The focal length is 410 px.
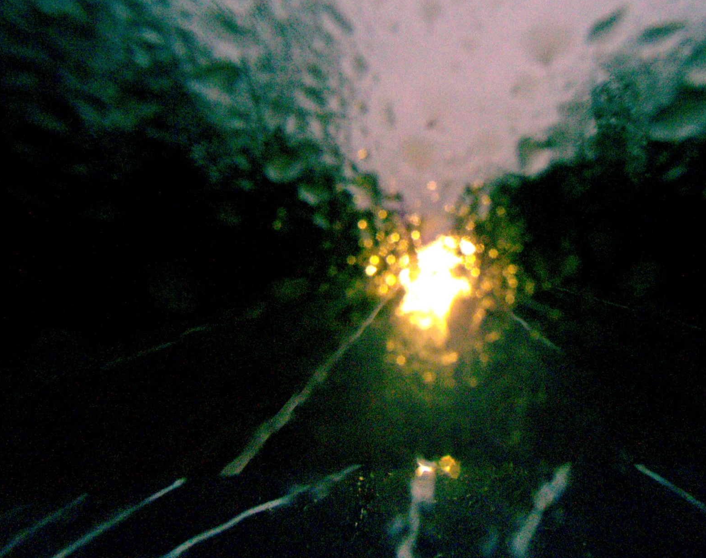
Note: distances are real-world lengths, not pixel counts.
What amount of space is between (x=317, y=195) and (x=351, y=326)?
71.0 ft

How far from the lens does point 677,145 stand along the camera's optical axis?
24553 millimetres

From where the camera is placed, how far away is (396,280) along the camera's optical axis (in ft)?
83.0

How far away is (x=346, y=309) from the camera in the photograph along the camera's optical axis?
527 inches

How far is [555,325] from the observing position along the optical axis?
8.45m

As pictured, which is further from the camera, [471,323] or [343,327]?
[343,327]

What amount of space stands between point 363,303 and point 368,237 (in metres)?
47.2

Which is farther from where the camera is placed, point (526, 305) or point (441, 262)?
point (441, 262)

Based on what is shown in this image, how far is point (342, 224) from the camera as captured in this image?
41.5m

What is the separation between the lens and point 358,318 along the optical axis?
36.9ft

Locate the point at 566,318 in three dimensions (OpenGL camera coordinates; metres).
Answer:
(5.08, -0.96, -9.29)

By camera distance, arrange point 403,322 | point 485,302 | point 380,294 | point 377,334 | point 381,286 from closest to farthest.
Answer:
point 377,334 → point 403,322 → point 485,302 → point 380,294 → point 381,286

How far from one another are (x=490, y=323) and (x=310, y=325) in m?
4.62

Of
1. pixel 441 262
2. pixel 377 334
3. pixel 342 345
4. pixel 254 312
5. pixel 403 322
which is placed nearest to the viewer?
pixel 342 345

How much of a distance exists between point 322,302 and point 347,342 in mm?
8336

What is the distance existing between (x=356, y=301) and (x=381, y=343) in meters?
7.66

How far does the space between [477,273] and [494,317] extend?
18.3 m

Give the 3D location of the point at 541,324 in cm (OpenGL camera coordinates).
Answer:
(408, -102, -853)

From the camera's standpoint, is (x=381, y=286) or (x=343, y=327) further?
(x=381, y=286)

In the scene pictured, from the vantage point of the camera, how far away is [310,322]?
1163cm

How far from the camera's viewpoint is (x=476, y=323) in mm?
9252

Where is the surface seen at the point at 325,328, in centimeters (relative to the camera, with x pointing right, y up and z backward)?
(-63, -119, -1025)

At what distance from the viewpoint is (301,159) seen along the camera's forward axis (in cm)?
1965
